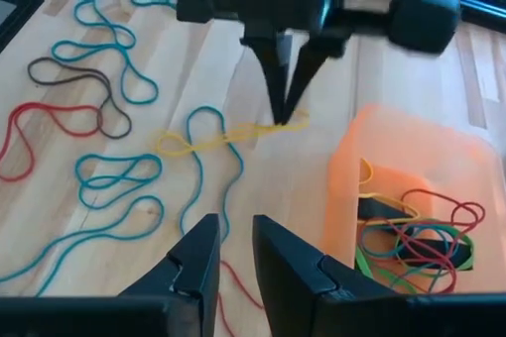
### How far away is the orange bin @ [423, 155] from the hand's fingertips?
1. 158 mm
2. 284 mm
2

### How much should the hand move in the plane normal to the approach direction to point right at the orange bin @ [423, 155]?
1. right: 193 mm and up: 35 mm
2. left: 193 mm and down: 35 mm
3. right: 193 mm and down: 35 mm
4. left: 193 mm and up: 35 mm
3

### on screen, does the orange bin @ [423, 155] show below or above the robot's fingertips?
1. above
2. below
1

